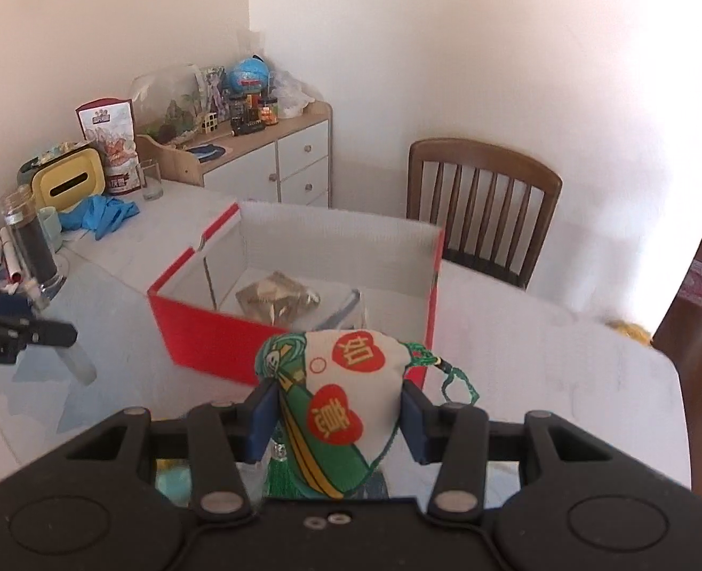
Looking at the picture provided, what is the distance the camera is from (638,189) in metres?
0.915

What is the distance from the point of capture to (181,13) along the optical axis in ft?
3.064

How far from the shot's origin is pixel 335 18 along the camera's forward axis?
42.02 inches

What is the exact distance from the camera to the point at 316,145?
4.120 ft

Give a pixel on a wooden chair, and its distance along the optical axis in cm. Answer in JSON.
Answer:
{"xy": [483, 209], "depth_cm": 115.4}

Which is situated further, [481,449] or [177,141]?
[177,141]

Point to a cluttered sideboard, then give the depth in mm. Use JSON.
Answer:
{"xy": [263, 155], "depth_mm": 1033}

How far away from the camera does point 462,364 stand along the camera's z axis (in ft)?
1.455

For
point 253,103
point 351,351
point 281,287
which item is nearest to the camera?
point 351,351

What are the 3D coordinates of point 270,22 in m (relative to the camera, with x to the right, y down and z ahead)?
(-0.277, -0.933, 1.165)

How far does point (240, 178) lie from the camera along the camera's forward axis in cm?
97.2

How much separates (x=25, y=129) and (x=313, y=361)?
102.4 cm

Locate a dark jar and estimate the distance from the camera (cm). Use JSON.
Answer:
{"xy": [31, 240], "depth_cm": 47.4}

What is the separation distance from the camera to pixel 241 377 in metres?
0.403

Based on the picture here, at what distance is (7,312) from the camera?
0.534ft

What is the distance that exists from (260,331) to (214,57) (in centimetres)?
120.6

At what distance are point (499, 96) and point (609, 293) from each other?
725mm

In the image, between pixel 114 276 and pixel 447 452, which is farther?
pixel 114 276

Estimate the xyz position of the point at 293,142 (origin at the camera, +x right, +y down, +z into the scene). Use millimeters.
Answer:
(-170, -428, 1133)

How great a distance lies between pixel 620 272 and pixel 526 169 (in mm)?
478

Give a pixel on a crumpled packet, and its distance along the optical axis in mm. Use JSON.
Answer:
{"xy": [277, 296], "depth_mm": 457}

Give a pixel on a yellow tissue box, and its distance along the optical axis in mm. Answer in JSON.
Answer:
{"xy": [66, 184], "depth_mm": 678}
